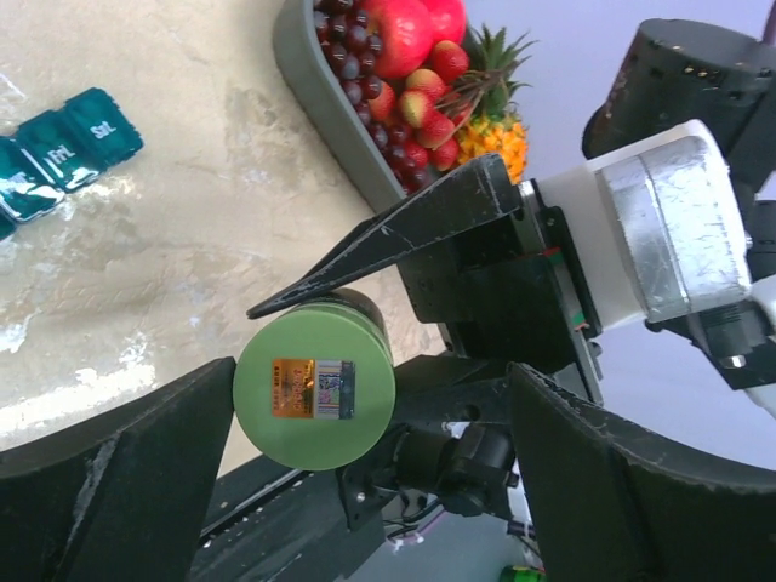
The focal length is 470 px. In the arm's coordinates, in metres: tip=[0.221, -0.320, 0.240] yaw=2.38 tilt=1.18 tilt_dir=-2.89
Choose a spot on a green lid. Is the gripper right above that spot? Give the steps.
Green lid: pixel (315, 391)
Going straight down, the gripper lands at: (369, 372)
Gap right in the image ≈ -0.014 m
Gap up in the image ≈ -0.005 m
Image right, in the arm's axes = (cos(yaw), sin(yaw)) = (cos(2.38), sin(2.38)) = (-0.724, 0.690)
Image up, in the arm's axes = (-sin(yaw), cos(yaw)) = (-0.690, -0.724)
Move = gap right × image right + gap up × image up = -0.014 × (-0.724, 0.690) + (-0.005) × (-0.690, -0.724) = (0.014, -0.006) m
Target = tip + move = (0.221, -0.320) + (0.014, -0.006) = (0.235, -0.326) m
Distance to move = √(0.014² + (-0.006)²) = 0.015 m
Lined up (within 0.02 m)? 0.015 < 0.02, so yes
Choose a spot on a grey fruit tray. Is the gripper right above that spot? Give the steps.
Grey fruit tray: pixel (309, 85)
Going straight down, the gripper lands at: (369, 372)
Gap right in the image ≈ 0.141 m (measured parallel to the ground, though from here the point appears left of the landing spot)
Gap up in the image ≈ 0.210 m
Image right, in the arm's axes = (cos(yaw), sin(yaw)) = (cos(2.38), sin(2.38)) = (-0.724, 0.690)
Image up, in the arm's axes = (-sin(yaw), cos(yaw)) = (-0.690, -0.724)
Move = gap right × image right + gap up × image up = 0.141 × (-0.724, 0.690) + 0.210 × (-0.690, -0.724) = (-0.247, -0.055) m
Target = tip + move = (0.221, -0.320) + (-0.247, -0.055) = (-0.026, -0.375) m
Distance to move = √((-0.247)² + (-0.055)²) = 0.253 m
Lined up (within 0.02 m)? 0.253 ≥ 0.02, so no
